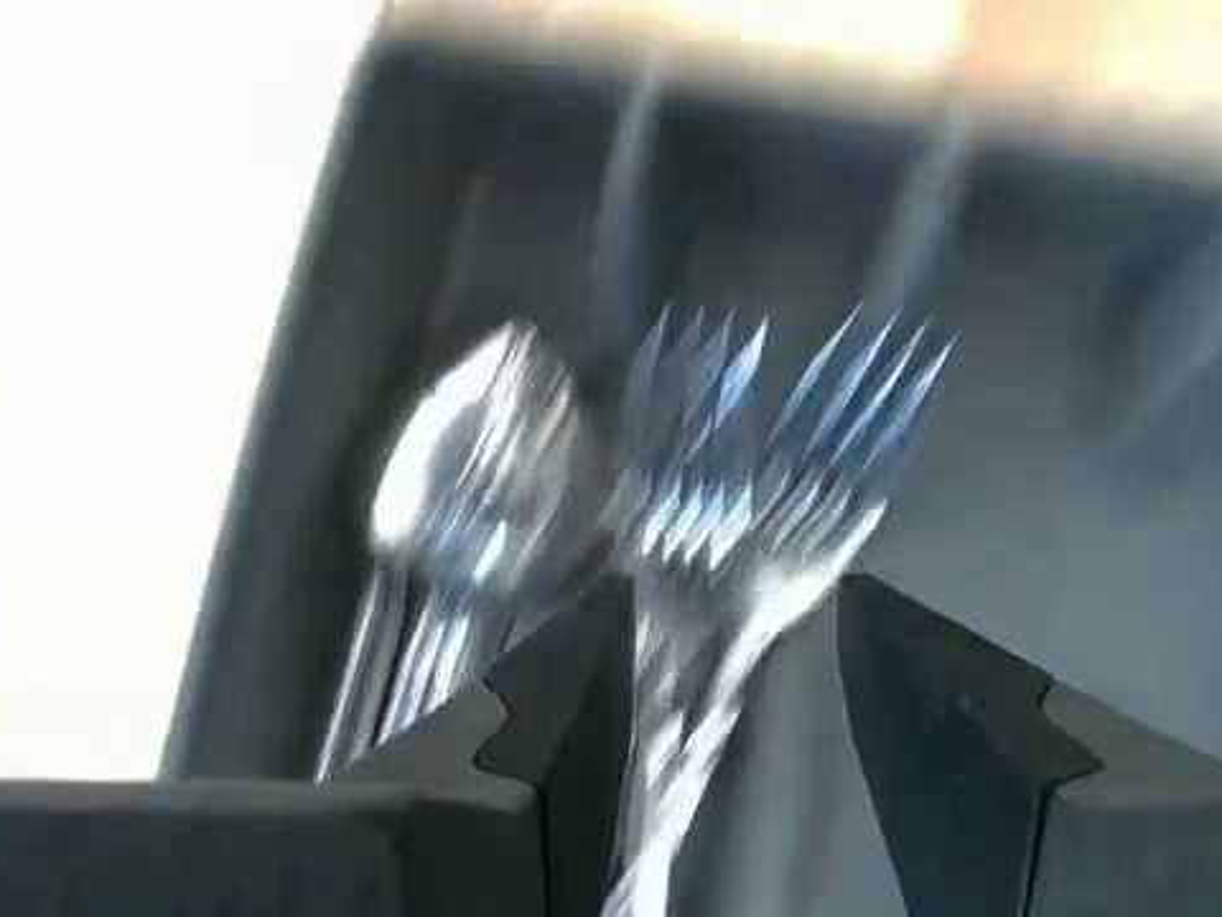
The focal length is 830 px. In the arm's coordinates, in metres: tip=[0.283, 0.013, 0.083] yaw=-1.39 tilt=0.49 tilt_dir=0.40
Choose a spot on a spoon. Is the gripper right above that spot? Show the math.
Spoon: at (492, 482)
Spot straight below the gripper: (752, 593)
Gap right in the picture ≈ -0.058 m
Gap up in the picture ≈ 0.025 m
Picture right, in the arm's axes = (cos(yaw), sin(yaw)) = (cos(-1.39), sin(-1.39)) = (0.180, -0.984)
Picture up, in the arm's axes = (-sin(yaw), cos(yaw)) = (0.984, 0.180)
Move = gap right * picture right + gap up * picture up = -0.058 * (0.180, -0.984) + 0.025 * (0.984, 0.180) = (0.014, 0.062) m
Goal = tip + move = (0.283, 0.013) + (0.014, 0.062) = (0.297, 0.075) m
Length of the move = sqrt(0.014^2 + 0.062^2) = 0.064 m
Lined up (within 0.02 m)? 0.064 >= 0.02, so no
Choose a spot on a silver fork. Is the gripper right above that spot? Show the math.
Silver fork: at (752, 520)
Spot straight below the gripper: (752, 593)
Gap right in the picture ≈ 0.000 m
Gap up in the picture ≈ 0.017 m
Picture right, in the arm's axes = (cos(yaw), sin(yaw)) = (cos(-1.39), sin(-1.39)) = (0.180, -0.984)
Picture up, in the arm's axes = (-sin(yaw), cos(yaw)) = (0.984, 0.180)
Move = gap right * picture right + gap up * picture up = 0.000 * (0.180, -0.984) + 0.017 * (0.984, 0.180) = (0.017, 0.003) m
Goal = tip + move = (0.283, 0.013) + (0.017, 0.003) = (0.300, 0.016) m
Length of the move = sqrt(0.017^2 + 0.003^2) = 0.017 m
Lined up (within 0.02 m)? 0.017 < 0.02, so yes
